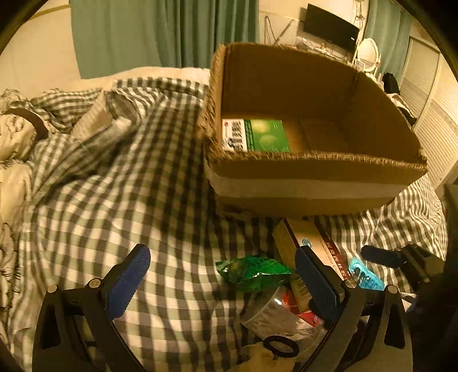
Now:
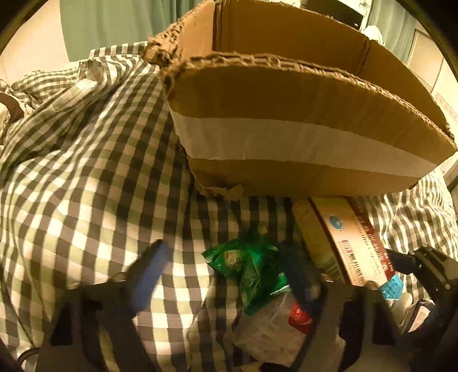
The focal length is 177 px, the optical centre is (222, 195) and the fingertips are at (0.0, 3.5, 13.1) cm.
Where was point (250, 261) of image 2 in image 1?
[248, 267]
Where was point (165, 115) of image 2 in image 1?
[187, 151]
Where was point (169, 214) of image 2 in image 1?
[195, 230]
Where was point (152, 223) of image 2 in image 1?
[184, 236]
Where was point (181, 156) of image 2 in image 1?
[204, 187]
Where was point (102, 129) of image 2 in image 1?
[137, 161]
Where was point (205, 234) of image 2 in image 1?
[220, 245]
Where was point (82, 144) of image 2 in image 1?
[120, 173]
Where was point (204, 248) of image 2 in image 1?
[220, 255]
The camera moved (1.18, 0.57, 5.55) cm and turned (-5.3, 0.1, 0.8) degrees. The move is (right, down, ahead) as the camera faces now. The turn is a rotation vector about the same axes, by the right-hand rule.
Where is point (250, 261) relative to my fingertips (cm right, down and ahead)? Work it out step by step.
Same point in image 1: (248, 267)
Lens distortion: too large to triangulate
Depth by eye ≈ 12.5 cm
Right of the camera ≈ 2.1 cm
Down from the camera ≈ 4.9 cm
Offset = (right, down, depth) − fingertips = (2.1, 4.9, 12.5) − (0.0, 3.5, 13.1) = (2.1, 1.4, -0.6) cm
If I closed now, would that point be between the fingertips? maybe
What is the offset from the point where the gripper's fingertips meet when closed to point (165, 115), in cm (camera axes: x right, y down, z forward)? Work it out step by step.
Same point in image 1: (187, 151)
Lens distortion: too large to triangulate
Depth by eye ≈ 16.2 cm
Right of the camera ≈ -5.9 cm
Down from the camera ≈ -8.3 cm
Offset = (right, down, depth) − fingertips = (-5.9, -8.3, 16.2) − (0.0, 3.5, 13.1) = (-5.9, -11.8, 3.1) cm
If I closed now, would that point be between the fingertips? no
